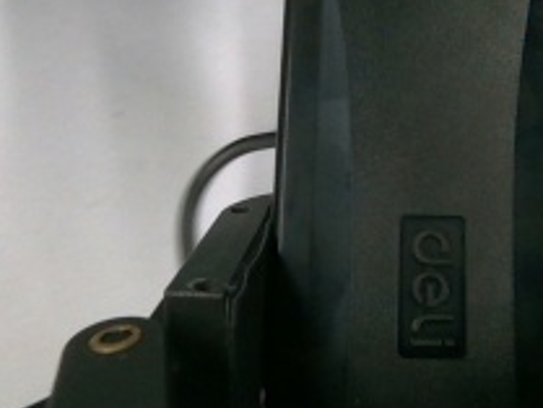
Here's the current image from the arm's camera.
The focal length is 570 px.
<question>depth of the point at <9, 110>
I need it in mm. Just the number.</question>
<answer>134</answer>
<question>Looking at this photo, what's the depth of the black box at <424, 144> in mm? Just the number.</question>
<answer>77</answer>
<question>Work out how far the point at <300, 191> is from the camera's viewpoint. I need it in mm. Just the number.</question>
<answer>80</answer>
